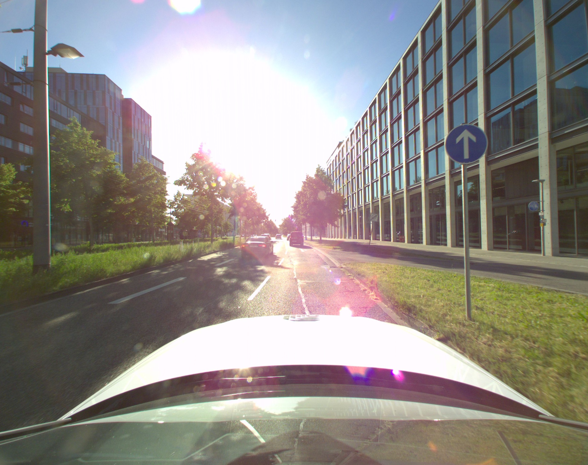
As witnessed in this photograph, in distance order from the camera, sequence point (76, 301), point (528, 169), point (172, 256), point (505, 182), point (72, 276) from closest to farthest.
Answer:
point (76, 301)
point (72, 276)
point (172, 256)
point (528, 169)
point (505, 182)

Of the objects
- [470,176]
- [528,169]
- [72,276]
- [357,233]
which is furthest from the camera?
[357,233]

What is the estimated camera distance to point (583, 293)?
4911mm

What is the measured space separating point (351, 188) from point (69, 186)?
151 ft

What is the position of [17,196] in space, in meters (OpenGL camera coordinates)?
(-26.77, 3.31, -20.98)

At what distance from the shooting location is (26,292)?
4941 millimetres

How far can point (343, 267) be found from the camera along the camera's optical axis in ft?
32.2

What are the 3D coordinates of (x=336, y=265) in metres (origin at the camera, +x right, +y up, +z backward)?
(1.91, -1.68, -10.92)

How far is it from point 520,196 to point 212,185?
81.9 feet

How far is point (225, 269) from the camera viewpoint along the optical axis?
31.1 feet

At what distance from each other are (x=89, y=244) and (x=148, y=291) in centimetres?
6057

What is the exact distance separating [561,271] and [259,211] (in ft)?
152

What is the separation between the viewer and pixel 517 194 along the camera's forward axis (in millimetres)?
17000

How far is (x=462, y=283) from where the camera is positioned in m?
5.93

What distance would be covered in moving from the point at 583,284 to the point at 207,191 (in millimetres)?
21536

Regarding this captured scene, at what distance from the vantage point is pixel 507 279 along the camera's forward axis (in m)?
6.34

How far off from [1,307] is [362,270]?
9036mm

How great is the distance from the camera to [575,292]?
5016 mm

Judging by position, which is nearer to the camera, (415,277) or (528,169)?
(415,277)

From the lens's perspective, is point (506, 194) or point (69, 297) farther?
point (506, 194)

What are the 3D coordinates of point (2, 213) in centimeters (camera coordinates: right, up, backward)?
(-2725, 163, -2026)

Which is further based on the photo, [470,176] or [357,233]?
[357,233]

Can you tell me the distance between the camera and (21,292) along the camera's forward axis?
4834 millimetres
